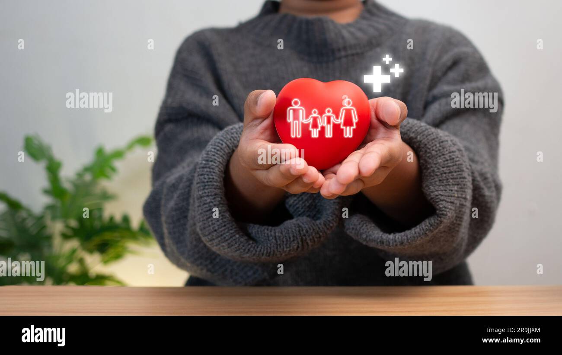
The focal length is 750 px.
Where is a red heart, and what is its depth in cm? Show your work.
Location: (319, 122)
Edge pixels: (275, 107), (366, 130)
Size in the image = sqrt((366 - 275)**2 + (130 - 107)**2) = 94 px
Physical size ~ 8.7 cm
Distance from the camera = focal length * physical size / size in the image = 750 * 8.7 / 94 = 69.4 cm
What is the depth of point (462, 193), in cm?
75.7
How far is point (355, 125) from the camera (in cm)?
67.8
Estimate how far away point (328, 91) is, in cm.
69.7
